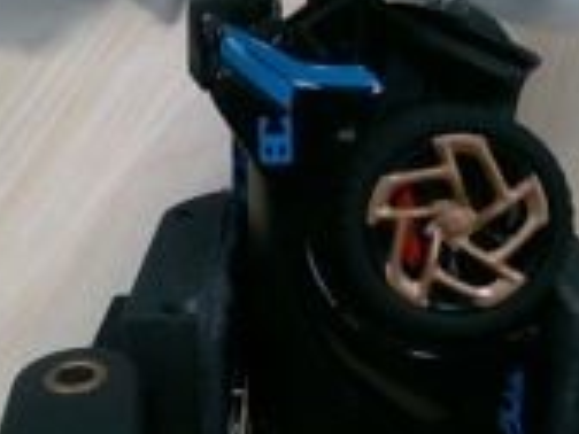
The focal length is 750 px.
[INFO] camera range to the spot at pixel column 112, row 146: 226 mm
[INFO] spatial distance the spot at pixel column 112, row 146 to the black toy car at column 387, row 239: 165 mm
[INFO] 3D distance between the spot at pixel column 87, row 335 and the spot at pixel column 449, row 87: 141 mm
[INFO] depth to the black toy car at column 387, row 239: 77 mm
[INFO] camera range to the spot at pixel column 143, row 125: 230 mm
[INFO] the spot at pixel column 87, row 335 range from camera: 196 mm
